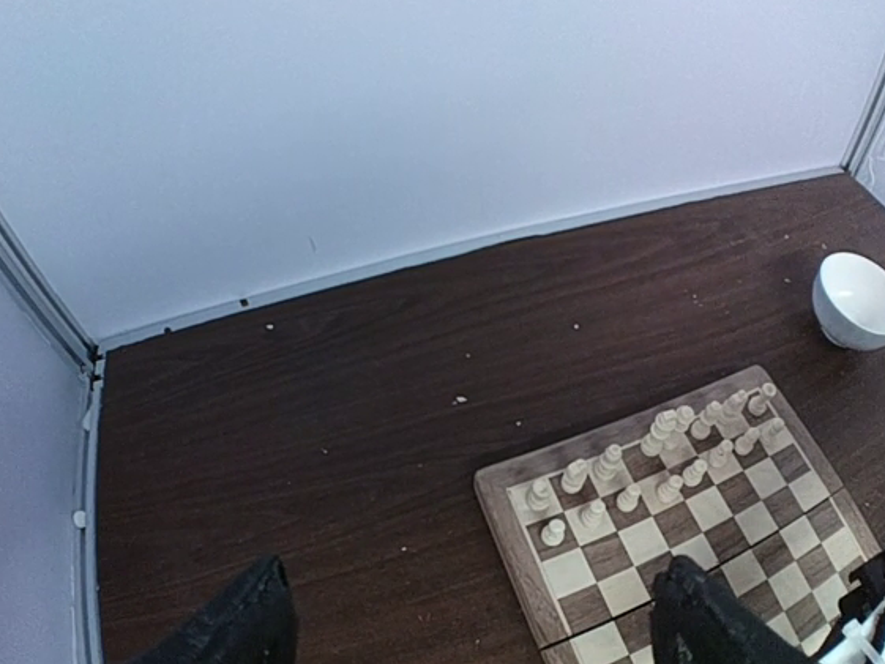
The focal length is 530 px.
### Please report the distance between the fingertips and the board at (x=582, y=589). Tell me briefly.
28.8cm away.

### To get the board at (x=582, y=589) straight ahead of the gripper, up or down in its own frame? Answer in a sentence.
It's down in the gripper's frame.

